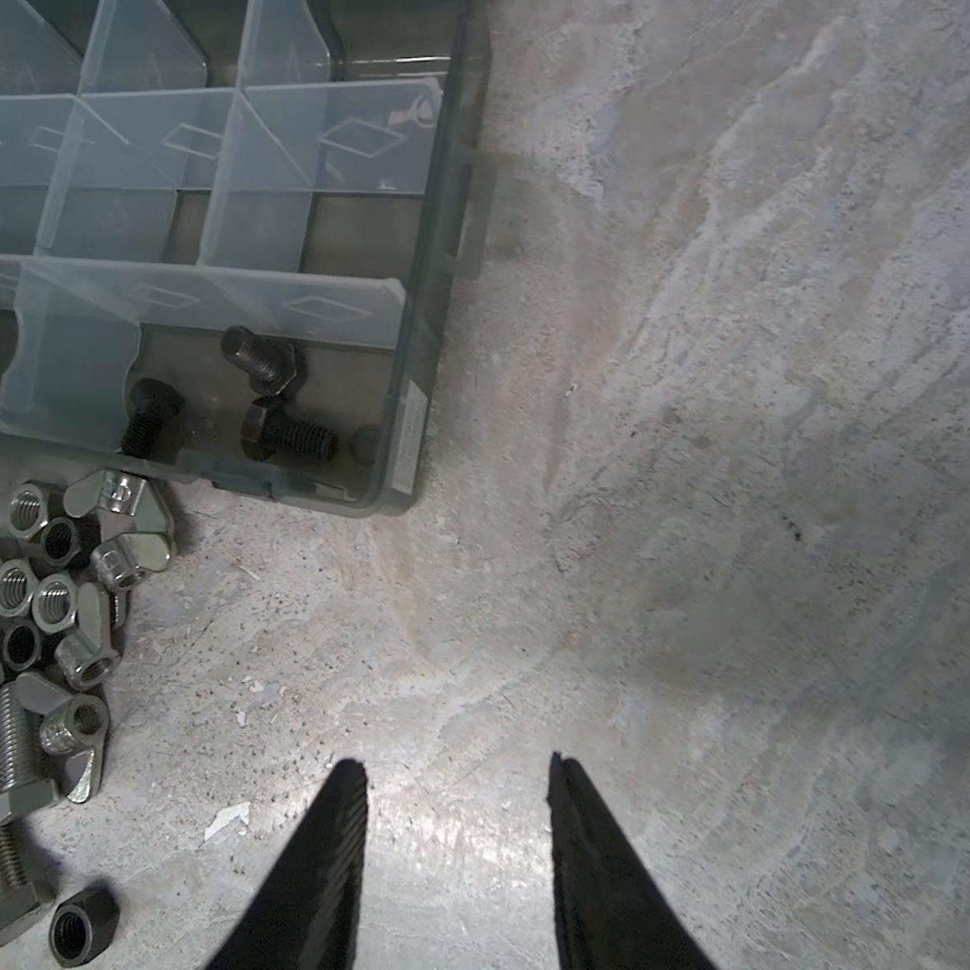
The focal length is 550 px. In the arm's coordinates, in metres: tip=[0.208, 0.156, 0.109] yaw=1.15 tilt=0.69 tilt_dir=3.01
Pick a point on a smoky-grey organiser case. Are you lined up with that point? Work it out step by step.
Smoky-grey organiser case: pixel (412, 422)
Spot straight below the gripper: (514, 686)
Gap right in the image ~ -0.029 m
Gap up in the image ~ 0.085 m
Image right, in the arm's axes = (cos(yaw), sin(yaw)) = (cos(1.15), sin(1.15)) = (0.408, 0.913)
Image up, in the arm's axes = (-sin(yaw), cos(yaw)) = (-0.913, 0.408)
Move = gap right * image right + gap up * image up = -0.029 * (0.408, 0.913) + 0.085 * (-0.913, 0.408) = (-0.089, 0.008) m
Target = tip + move = (0.208, 0.156) + (-0.089, 0.008) = (0.119, 0.164) m
Distance to move = sqrt((-0.089)**2 + 0.008**2) = 0.089 m
Lined up (within 0.02 m)? 0.089 >= 0.02, so no
